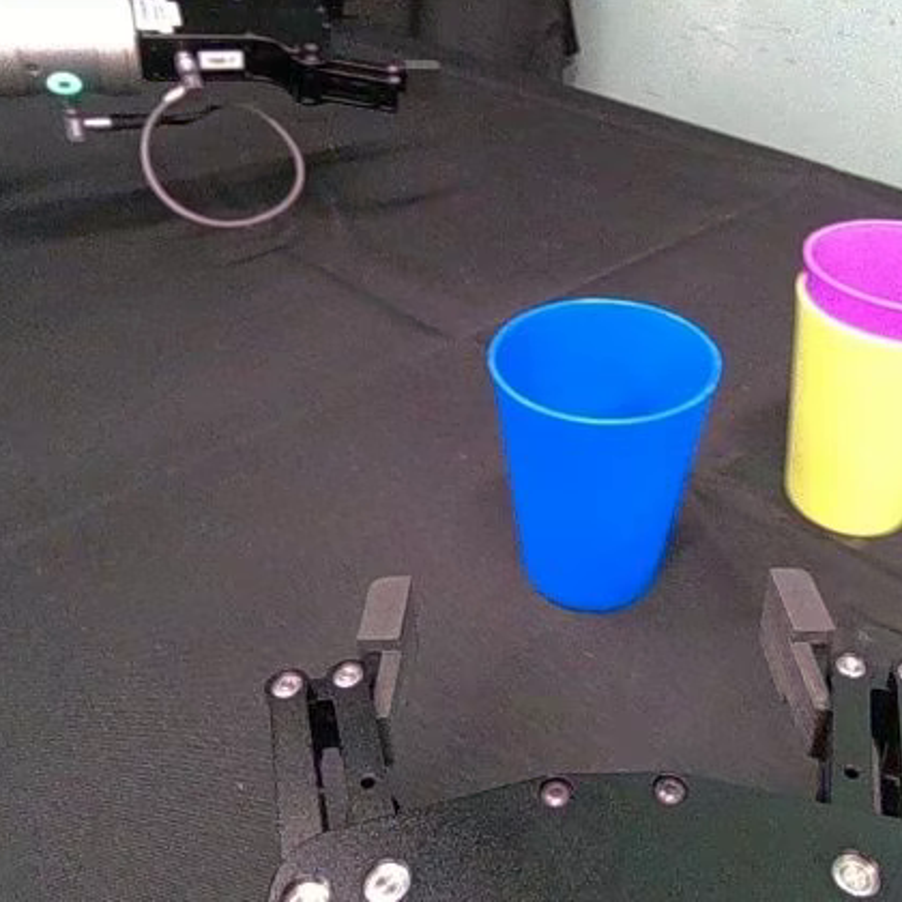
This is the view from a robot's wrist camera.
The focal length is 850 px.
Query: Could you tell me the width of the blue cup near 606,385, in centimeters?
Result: 5.4 cm wide.
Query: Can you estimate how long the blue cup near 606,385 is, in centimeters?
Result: That's around 9.2 cm.
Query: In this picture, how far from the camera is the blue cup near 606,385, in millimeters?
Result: 272 mm from the camera.
